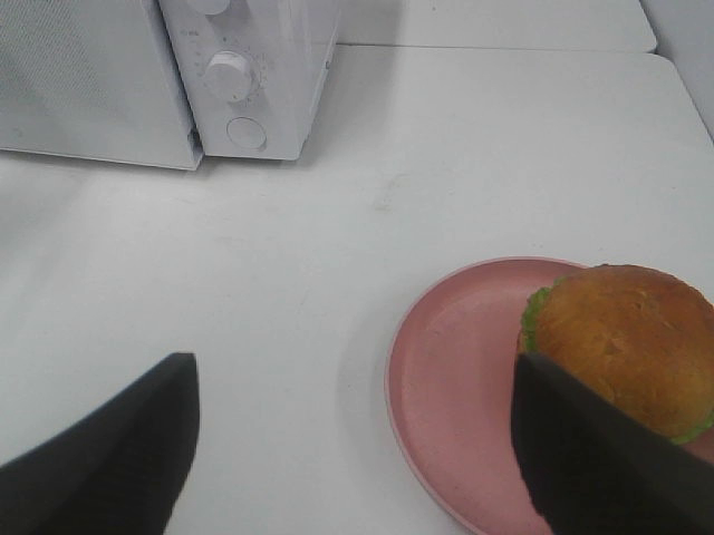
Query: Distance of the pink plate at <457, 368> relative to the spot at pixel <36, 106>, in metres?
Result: Just about 0.440 m.
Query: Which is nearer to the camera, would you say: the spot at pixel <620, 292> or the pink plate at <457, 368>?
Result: The spot at pixel <620, 292>.
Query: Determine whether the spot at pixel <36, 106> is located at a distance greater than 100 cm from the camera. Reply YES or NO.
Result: NO
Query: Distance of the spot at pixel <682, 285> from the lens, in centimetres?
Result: The camera is 28.5 cm from the spot at pixel <682, 285>.
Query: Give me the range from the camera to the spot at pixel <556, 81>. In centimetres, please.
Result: 63.1 cm from the camera.
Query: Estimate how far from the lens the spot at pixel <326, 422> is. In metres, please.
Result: I'd say 0.367 m.
